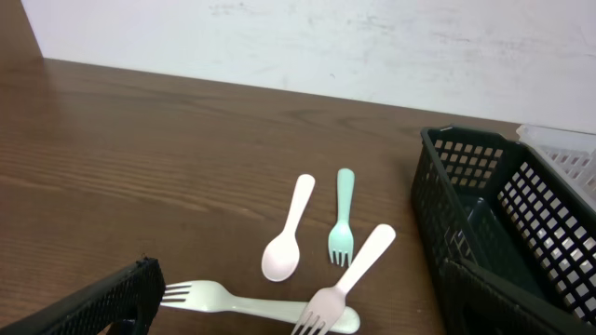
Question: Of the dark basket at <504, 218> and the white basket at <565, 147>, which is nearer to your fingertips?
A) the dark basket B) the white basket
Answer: A)

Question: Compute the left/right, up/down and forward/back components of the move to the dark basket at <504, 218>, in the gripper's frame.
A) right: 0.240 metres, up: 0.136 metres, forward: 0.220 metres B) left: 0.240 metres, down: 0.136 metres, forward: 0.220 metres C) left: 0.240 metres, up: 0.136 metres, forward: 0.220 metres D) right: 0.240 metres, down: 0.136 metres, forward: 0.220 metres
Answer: D)

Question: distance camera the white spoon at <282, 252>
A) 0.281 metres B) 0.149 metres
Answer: A)

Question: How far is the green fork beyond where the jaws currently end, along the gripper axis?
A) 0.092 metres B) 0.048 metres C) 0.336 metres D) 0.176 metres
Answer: D)

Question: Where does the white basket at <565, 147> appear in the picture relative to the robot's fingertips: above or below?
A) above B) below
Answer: A)

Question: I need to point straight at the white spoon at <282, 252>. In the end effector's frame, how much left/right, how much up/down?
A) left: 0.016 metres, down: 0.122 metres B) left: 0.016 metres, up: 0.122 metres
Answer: A)

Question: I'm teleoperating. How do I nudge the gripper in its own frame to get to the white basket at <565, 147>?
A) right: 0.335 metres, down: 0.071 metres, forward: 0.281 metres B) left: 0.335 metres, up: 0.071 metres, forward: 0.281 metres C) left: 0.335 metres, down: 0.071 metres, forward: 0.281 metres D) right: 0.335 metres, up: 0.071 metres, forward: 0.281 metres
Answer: A)

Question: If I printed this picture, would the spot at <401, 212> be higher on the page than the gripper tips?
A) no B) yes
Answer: B)

